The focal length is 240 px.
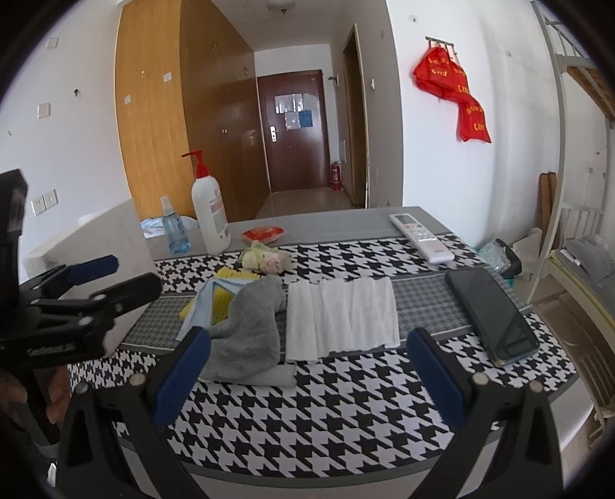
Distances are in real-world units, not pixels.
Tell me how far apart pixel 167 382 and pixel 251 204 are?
2.819 m

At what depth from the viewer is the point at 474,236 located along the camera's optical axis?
1.405 meters

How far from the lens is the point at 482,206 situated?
1.282m

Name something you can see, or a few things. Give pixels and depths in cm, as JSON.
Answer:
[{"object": "dark phone", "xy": [492, 314], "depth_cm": 20.9}, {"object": "sock", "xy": [249, 326], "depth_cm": 20.4}, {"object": "remote", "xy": [420, 237], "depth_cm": 37.1}, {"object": "blue spray bottle", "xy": [173, 229], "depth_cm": 43.3}]

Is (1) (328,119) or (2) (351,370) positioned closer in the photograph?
(2) (351,370)

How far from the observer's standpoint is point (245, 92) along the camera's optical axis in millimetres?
2356

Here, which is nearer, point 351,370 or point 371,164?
point 351,370

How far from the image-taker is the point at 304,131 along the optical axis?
335.2cm

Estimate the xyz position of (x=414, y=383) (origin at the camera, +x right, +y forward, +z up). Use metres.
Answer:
(0.095, 0.176, -0.109)

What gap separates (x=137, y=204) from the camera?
138.5 centimetres

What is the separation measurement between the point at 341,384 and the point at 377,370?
0.036m

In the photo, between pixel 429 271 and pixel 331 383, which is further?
pixel 429 271

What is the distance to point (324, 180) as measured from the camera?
12.346ft

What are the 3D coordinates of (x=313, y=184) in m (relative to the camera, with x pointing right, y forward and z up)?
(0.098, 3.799, 1.284)

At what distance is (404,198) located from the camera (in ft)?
4.231

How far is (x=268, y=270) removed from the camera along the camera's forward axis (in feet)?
1.131

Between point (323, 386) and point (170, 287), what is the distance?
30.1 cm

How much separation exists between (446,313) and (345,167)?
3.226 metres
